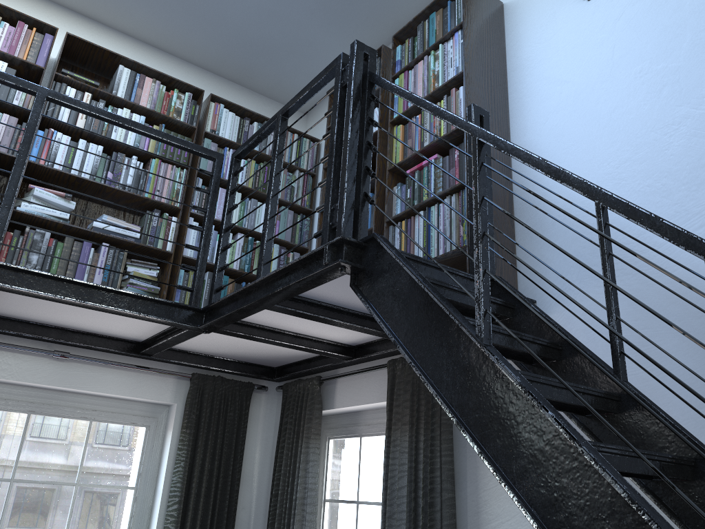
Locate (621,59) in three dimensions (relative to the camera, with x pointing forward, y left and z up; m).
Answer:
(2.43, -1.07, 0.72)

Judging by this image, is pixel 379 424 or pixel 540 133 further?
pixel 379 424

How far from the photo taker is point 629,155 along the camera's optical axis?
228 cm

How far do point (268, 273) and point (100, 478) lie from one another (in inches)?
74.8

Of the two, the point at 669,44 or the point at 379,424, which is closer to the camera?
the point at 669,44

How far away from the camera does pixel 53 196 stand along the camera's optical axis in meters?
3.26

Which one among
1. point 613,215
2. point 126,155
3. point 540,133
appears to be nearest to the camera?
point 613,215

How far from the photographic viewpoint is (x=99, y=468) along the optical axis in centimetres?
337

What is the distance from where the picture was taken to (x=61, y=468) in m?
3.27

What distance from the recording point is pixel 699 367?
73.3 inches

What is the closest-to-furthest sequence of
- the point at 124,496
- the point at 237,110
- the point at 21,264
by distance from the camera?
1. the point at 21,264
2. the point at 124,496
3. the point at 237,110

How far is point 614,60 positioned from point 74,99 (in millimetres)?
2348

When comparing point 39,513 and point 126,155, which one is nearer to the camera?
point 39,513

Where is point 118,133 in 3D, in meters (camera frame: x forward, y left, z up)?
(3.58, 1.38, 0.63)

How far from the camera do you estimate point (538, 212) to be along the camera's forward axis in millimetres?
2569

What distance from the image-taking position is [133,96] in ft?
12.2

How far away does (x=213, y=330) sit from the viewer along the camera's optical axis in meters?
2.82

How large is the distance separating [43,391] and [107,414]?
36 cm

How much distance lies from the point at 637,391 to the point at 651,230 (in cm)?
73

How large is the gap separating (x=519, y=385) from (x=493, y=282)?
0.97 metres

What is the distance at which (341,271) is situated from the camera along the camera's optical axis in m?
1.96

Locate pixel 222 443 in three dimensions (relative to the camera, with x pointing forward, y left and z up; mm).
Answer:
(3561, 758, -1190)

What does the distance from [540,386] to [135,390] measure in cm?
260
